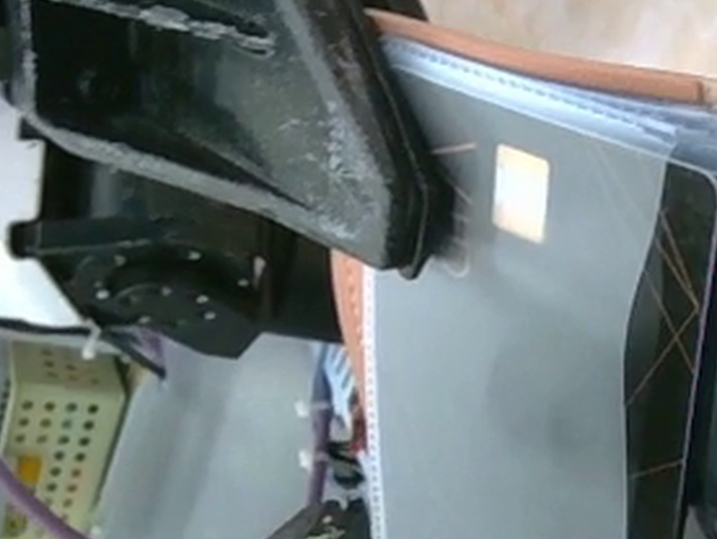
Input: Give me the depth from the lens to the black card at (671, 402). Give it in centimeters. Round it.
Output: 13 centimeters
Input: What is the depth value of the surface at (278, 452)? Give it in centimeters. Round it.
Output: 60 centimeters
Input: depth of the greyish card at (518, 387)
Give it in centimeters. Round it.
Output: 15 centimeters
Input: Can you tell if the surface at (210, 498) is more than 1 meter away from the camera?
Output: no
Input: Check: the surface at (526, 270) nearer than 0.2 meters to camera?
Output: yes
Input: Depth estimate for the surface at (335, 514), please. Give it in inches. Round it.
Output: 5 inches
